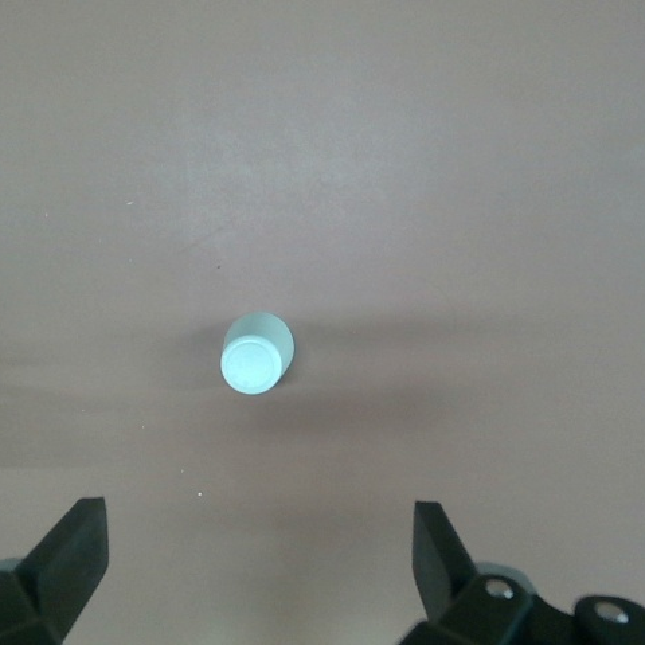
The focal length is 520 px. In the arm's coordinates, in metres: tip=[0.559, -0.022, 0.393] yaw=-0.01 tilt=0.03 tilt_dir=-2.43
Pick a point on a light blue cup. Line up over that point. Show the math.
Light blue cup: pixel (260, 341)
Going straight down, the gripper lands at: (294, 330)
Gap right in the image ~ -0.028 m
Gap up in the image ~ 0.004 m
Image right, in the arm's axes = (cos(yaw), sin(yaw)) = (cos(-0.01), sin(-0.01)) = (1.000, -0.010)
Image up, in the arm's axes = (-sin(yaw), cos(yaw)) = (0.010, 1.000)
Move = gap right * image right + gap up * image up = -0.028 * (1.000, -0.010) + 0.004 * (0.010, 1.000) = (-0.028, 0.004) m
Target = tip + move = (0.559, -0.022) + (-0.028, 0.004) = (0.531, -0.018) m
Distance to move = sqrt((-0.028)**2 + 0.004**2) = 0.028 m
Lined up to begin with (within 0.02 m)? 0.028 >= 0.02, so no
